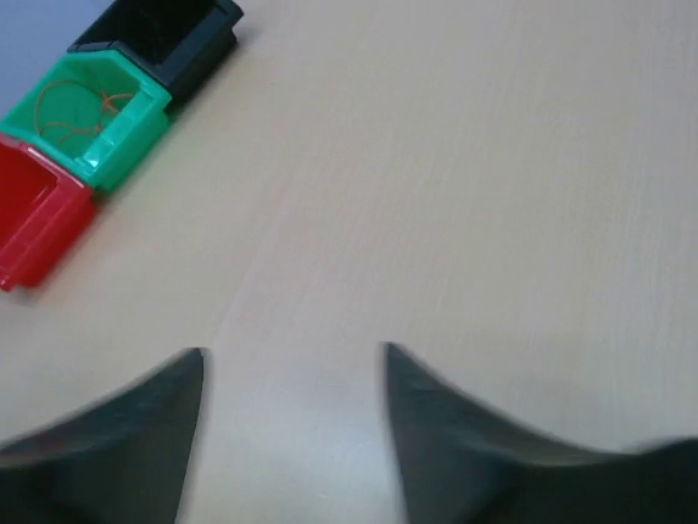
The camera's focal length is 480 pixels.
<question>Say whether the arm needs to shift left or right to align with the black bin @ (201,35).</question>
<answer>left</answer>
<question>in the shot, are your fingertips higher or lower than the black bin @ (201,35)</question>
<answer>lower</answer>
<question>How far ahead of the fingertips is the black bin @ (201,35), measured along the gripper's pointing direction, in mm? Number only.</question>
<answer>429</answer>
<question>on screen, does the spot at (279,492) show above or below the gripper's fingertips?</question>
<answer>below</answer>
